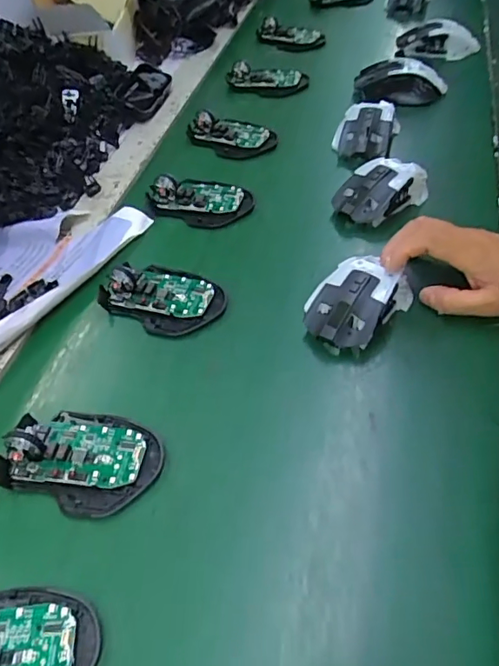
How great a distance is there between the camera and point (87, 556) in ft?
1.053

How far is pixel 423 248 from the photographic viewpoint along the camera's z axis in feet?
1.335

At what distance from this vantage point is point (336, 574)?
1.008 ft

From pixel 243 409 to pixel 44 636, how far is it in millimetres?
185

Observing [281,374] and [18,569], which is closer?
[18,569]

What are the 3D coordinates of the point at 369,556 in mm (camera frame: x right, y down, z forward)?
(73, 134, 312)

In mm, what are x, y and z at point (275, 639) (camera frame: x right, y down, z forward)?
(14, 171, 289)

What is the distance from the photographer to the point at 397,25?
0.933 m

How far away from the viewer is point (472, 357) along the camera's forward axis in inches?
15.99

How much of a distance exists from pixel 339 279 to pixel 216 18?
71.3 centimetres

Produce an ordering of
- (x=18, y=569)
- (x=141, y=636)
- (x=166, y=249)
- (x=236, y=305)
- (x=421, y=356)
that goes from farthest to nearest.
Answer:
(x=166, y=249)
(x=236, y=305)
(x=421, y=356)
(x=18, y=569)
(x=141, y=636)

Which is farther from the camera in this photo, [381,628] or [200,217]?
[200,217]

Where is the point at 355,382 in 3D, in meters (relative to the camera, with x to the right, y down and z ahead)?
(0.081, 0.038, 0.396)

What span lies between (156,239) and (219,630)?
36.5 centimetres

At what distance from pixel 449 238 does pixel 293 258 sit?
15.9 cm

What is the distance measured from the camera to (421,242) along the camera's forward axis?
40.8 centimetres

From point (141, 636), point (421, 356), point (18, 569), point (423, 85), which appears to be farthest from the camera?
point (423, 85)

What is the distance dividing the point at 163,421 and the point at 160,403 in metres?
0.017

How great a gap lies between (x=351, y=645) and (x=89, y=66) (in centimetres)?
77.8

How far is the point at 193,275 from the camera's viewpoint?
48.4 centimetres

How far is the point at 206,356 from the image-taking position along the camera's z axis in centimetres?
42.4

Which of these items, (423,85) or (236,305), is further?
(423,85)

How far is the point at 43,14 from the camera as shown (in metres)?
0.741
